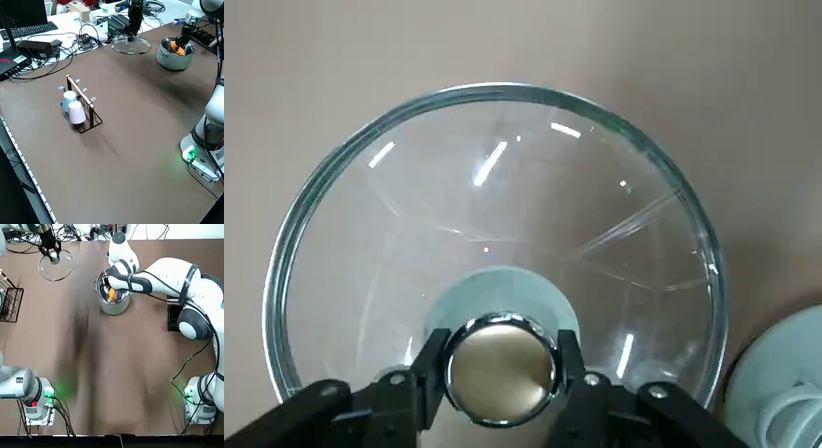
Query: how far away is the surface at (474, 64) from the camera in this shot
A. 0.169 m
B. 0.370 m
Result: B.
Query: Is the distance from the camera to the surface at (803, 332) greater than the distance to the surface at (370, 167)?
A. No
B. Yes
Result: B.
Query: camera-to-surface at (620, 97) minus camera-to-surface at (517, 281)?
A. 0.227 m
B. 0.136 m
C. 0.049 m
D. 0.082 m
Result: A.
